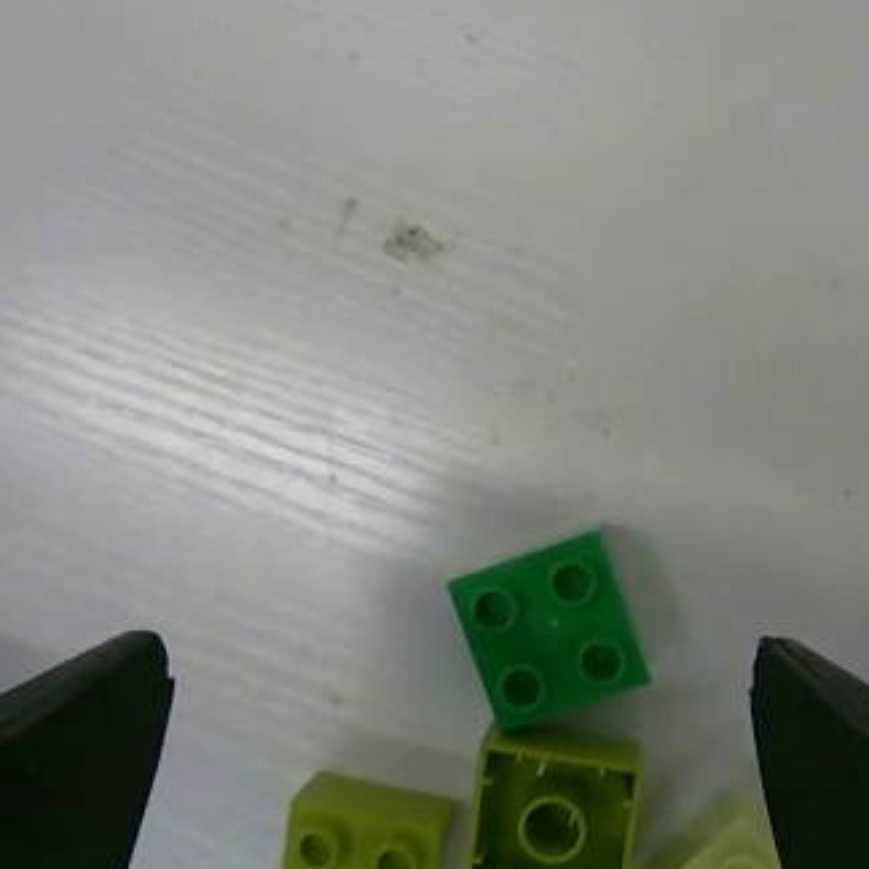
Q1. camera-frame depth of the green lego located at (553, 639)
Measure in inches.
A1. Roughly 8 inches from the viewpoint.

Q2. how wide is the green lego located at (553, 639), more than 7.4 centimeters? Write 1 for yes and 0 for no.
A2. 0

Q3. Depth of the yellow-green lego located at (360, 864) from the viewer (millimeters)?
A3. 212 millimeters or so.

